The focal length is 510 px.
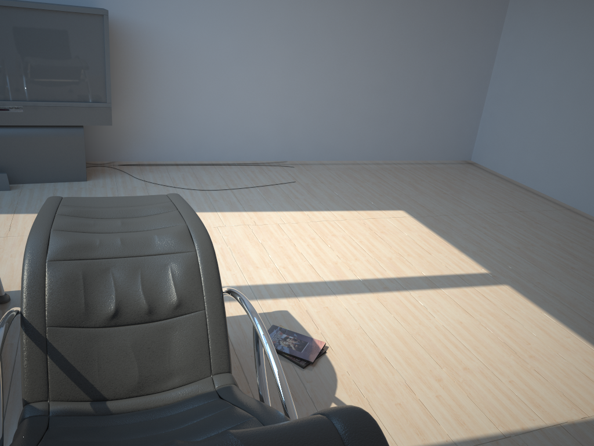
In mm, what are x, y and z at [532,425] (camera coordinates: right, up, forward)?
(1065, -918, 2329)

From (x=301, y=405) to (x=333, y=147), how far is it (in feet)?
13.1

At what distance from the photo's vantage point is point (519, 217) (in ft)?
16.2

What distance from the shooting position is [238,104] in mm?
5305

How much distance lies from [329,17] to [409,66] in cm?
115

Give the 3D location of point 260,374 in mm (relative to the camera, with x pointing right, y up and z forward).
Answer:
(-120, -495, 1679)

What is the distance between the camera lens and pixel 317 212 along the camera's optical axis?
4.50 metres

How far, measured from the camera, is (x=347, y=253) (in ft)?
12.5

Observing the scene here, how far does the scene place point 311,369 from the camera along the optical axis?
2536mm

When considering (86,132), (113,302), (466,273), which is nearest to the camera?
(113,302)

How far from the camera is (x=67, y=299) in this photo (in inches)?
72.4

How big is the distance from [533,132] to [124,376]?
5301 mm

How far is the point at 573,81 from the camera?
5213 mm

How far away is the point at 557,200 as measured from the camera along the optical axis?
17.9 ft

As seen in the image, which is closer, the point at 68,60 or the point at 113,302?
the point at 113,302

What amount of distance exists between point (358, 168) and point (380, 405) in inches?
152

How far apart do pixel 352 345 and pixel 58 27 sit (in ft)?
11.2

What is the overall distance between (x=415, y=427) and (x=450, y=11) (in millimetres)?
4913

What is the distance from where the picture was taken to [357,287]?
11.0ft

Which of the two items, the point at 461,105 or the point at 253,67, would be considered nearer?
the point at 253,67

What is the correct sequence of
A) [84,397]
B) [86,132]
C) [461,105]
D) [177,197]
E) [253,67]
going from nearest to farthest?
[84,397]
[177,197]
[86,132]
[253,67]
[461,105]

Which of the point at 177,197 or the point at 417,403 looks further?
the point at 177,197

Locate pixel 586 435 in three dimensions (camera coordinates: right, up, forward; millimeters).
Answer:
(1300, -954, 2308)
